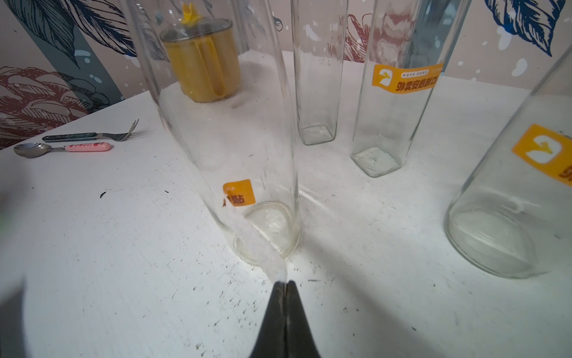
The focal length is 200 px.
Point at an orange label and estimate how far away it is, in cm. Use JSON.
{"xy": [400, 81], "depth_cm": 17.5}
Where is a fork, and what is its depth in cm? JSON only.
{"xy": [92, 136], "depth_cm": 38.4}
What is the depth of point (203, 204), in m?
0.254
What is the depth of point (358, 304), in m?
0.166
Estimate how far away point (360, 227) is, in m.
0.212
